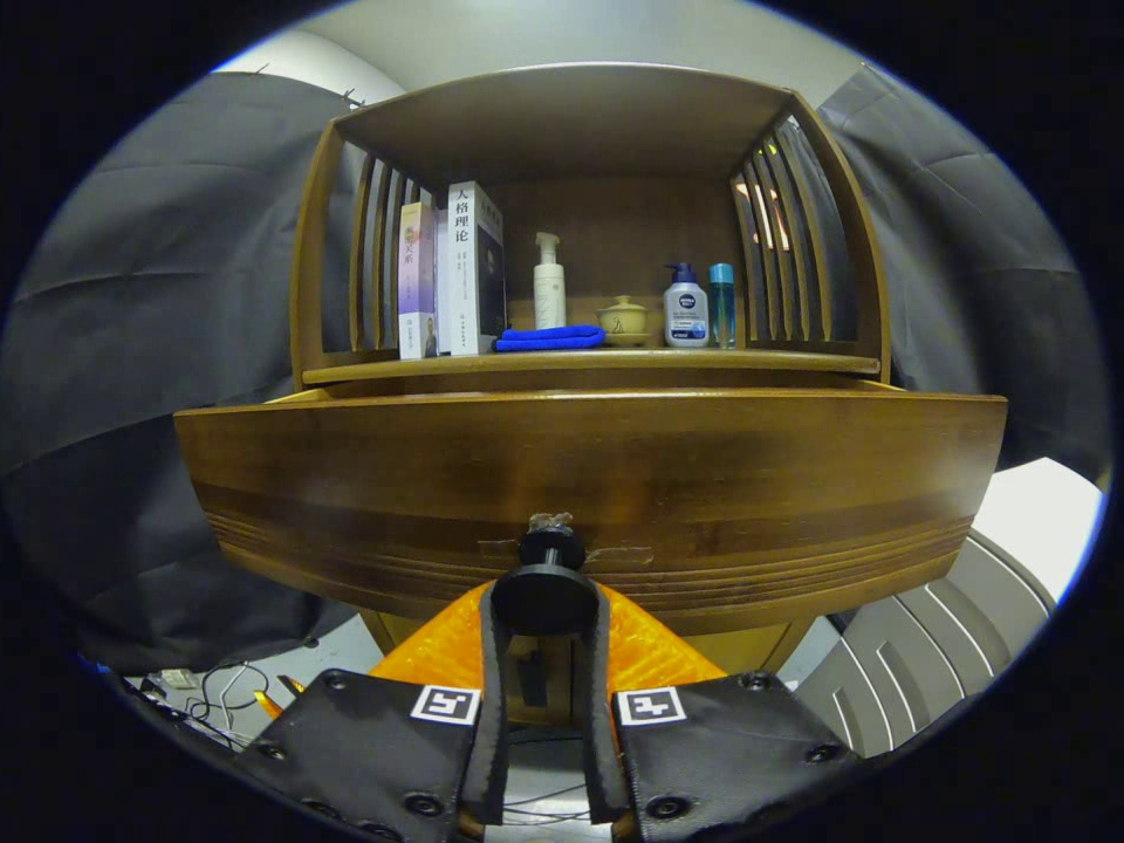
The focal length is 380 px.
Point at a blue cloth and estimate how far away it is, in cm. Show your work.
Location: (578, 335)
Opposite edges: (496, 340), (604, 336)
Apparent span = sqrt((604 - 496)^2 + (340 - 336)^2) = 108 px
Actual span ≈ 13.0 cm
Depth = focal length * actual span / apparent span = 380 * 13.0 / 108 = 45.7 cm
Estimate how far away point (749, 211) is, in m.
0.445
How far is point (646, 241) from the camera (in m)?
0.537
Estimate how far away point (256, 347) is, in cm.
67.1
